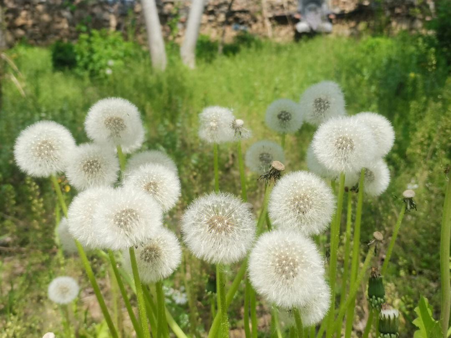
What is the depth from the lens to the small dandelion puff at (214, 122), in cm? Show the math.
Edge pixels: (216, 105), (216, 143)
Real span across the view: about 3.7 cm
Apparent span = 143 - 105 = 38 px
Focal length: about 400 px
Depth = focal length * real span / apparent span = 400 * 3.7 / 38 = 38.9 cm
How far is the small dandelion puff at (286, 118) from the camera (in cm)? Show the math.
Edge pixels: (265, 116), (303, 116)
Real span across the view: about 3.8 cm
Apparent span = 303 - 265 = 38 px
Depth = focal length * real span / apparent span = 400 * 3.8 / 38 = 40.0 cm
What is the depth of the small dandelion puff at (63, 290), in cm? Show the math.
Edge pixels: (47, 290), (79, 290)
Real span across the view: about 3.1 cm
Apparent span = 79 - 47 = 32 px
Depth = focal length * real span / apparent span = 400 * 3.1 / 32 = 38.8 cm
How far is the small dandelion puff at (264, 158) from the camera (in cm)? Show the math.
Edge pixels: (245, 157), (284, 157)
Real span across the view: about 3.9 cm
Apparent span = 284 - 245 = 39 px
Depth = focal length * real span / apparent span = 400 * 3.9 / 39 = 40.0 cm
